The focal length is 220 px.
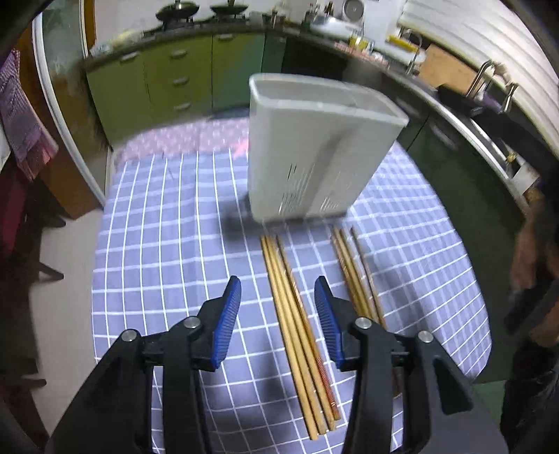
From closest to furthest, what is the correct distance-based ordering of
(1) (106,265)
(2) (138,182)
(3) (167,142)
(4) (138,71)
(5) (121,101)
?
(1) (106,265) → (2) (138,182) → (3) (167,142) → (4) (138,71) → (5) (121,101)

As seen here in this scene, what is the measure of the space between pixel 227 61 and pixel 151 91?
58.3 centimetres

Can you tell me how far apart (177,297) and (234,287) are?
0.135m

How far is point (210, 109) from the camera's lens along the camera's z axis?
1490mm

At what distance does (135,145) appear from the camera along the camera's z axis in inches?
12.50

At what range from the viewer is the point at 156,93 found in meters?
1.108

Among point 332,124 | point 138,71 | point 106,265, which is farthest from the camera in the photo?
point 138,71

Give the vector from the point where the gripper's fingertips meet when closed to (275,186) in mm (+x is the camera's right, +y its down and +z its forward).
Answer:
(-1, -78, 80)

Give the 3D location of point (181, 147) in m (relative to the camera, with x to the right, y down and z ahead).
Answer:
(-0.162, -0.139, 0.321)

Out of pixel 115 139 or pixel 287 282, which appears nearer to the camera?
pixel 287 282

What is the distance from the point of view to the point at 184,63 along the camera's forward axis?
1.026 metres

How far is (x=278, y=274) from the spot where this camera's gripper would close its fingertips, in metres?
0.104

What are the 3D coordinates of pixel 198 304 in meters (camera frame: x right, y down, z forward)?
(-0.082, 0.078, 0.205)

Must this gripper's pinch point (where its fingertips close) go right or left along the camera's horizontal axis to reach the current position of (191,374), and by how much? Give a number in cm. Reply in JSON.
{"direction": "left", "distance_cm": 2.6}

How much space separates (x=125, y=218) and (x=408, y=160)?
551 millimetres

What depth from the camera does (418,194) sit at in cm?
34.8

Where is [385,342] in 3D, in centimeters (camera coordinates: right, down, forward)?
(3.9, 4.1, 6.3)

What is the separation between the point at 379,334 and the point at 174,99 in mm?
1727

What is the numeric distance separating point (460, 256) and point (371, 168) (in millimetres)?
277

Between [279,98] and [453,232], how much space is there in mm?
392

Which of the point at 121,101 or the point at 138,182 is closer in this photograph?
the point at 138,182

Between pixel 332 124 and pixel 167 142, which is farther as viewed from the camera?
pixel 167 142

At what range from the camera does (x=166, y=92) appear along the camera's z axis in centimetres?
114.9

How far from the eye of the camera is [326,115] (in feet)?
0.460

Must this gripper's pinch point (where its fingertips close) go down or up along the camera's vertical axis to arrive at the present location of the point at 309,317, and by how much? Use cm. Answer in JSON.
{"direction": "down", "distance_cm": 5.9}

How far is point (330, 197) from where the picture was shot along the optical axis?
24.6 centimetres

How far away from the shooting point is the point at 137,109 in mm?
1124
